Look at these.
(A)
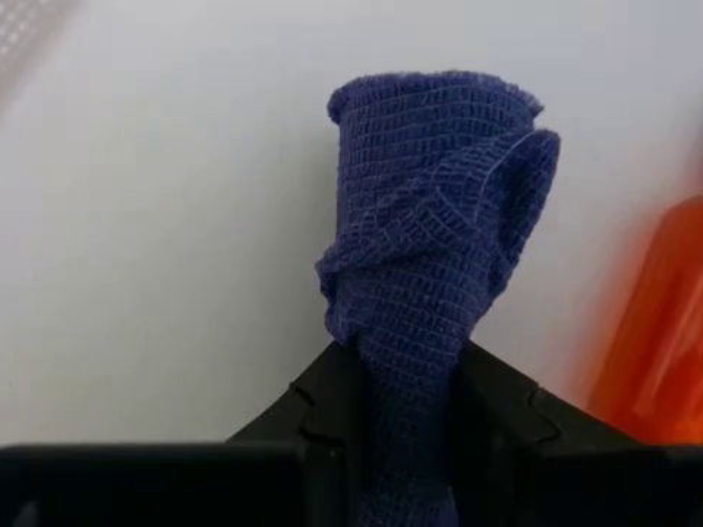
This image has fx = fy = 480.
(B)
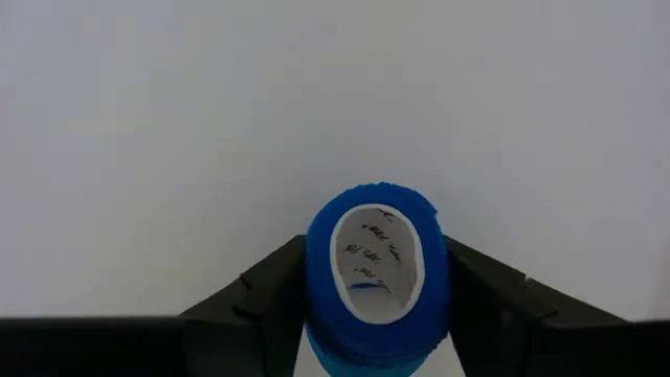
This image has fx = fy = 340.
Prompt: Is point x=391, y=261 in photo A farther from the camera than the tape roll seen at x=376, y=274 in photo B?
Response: nope

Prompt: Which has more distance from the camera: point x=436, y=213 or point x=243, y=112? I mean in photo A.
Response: point x=243, y=112

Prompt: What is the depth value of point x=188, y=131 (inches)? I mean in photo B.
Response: around 5.4 inches

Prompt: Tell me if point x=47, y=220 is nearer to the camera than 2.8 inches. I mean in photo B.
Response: nope

